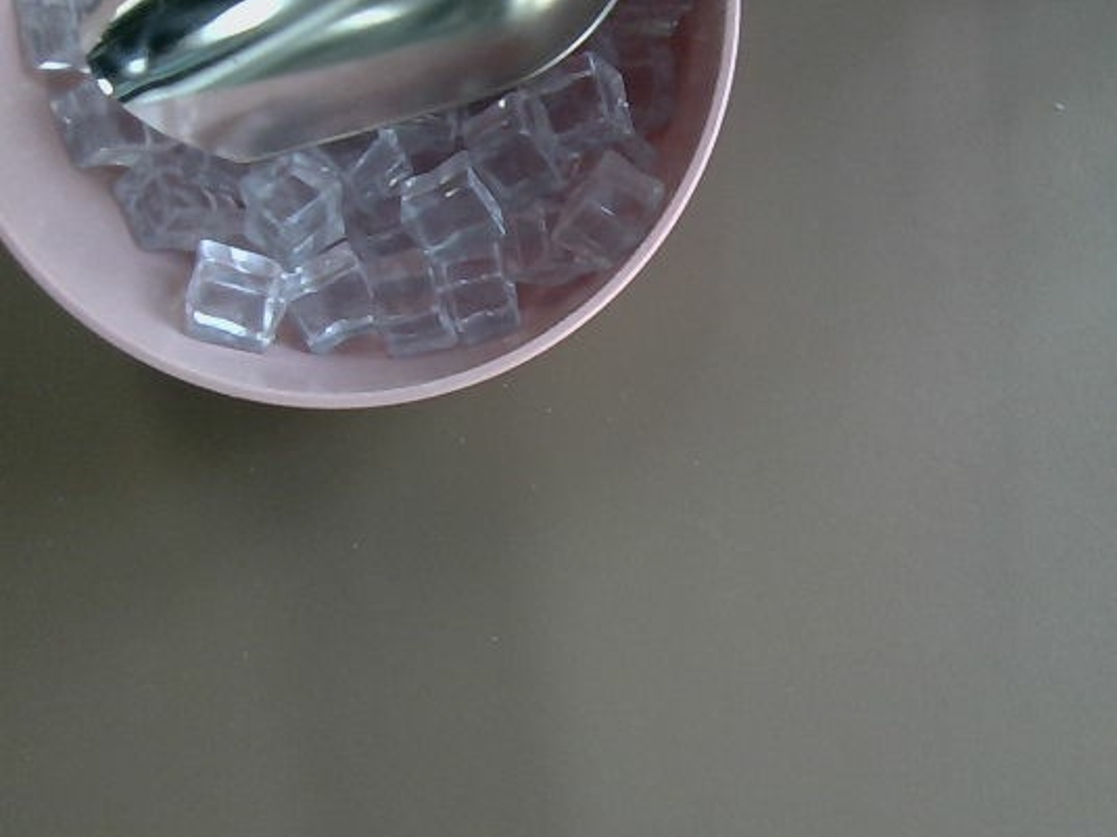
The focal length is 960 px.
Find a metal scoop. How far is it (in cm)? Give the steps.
Position in the image: (358, 17)
Edge pixels: (82, 48), (577, 48)
Size in pixels = 577 − 82 = 495 px
Real size ≈ 13.0 cm
Depth = focal length × real size ÷ size in pixels = 960 × 13.0 ÷ 495 = 25.2 cm
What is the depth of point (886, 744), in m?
0.340
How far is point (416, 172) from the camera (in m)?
0.274
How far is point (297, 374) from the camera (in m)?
0.264
